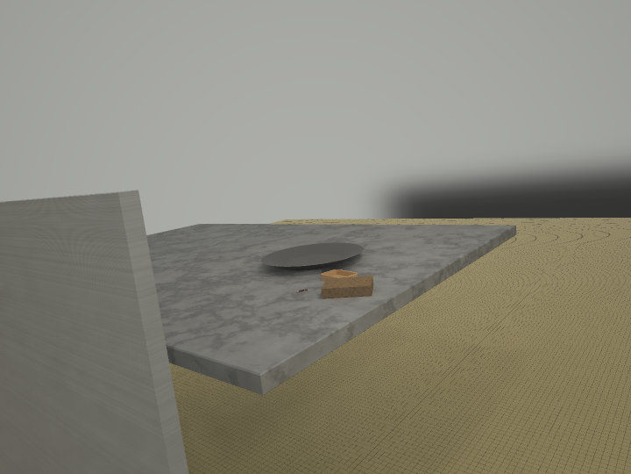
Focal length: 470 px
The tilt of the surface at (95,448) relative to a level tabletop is 90°.
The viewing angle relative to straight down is 80°.
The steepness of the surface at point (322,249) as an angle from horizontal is 19°.
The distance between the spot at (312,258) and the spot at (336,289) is 35.0 cm.
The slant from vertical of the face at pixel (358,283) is 88°.
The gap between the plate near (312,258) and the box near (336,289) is 11.8 cm.
